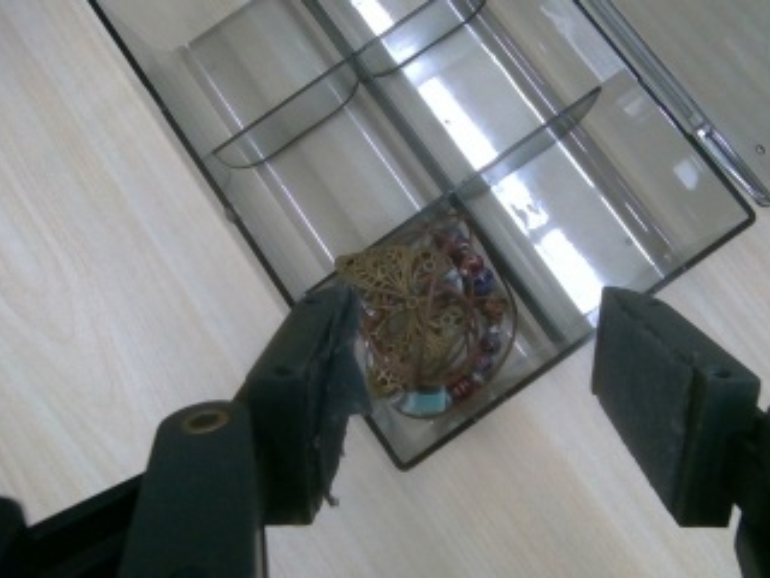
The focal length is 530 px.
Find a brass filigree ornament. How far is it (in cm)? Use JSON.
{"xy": [441, 314], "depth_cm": 15.6}
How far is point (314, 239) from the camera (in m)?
0.197
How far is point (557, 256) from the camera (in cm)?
19.1
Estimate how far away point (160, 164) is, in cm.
20.4
